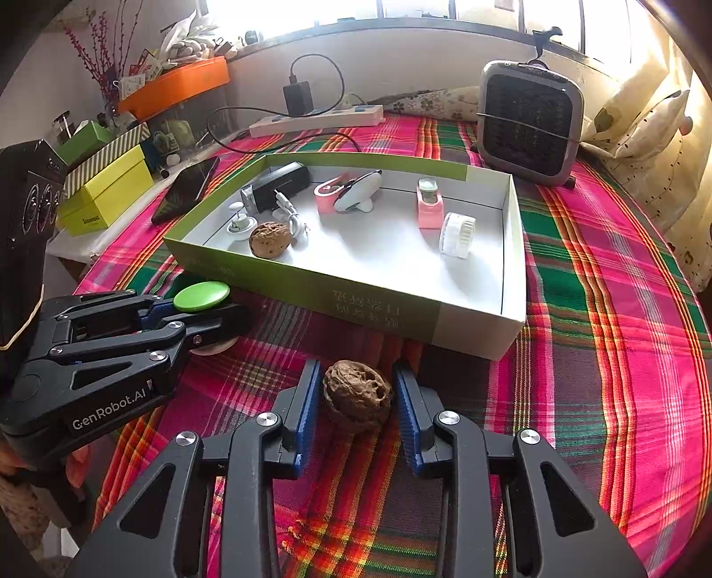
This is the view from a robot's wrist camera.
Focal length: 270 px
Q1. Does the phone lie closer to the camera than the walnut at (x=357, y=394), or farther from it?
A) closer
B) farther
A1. B

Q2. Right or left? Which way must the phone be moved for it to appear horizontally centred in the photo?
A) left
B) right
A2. B

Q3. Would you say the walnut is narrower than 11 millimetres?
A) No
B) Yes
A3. A

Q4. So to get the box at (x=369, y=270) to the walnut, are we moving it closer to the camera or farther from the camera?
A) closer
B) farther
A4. A

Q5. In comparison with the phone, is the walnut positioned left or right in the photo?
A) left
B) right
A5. B

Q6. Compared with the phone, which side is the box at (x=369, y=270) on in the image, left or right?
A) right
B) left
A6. A

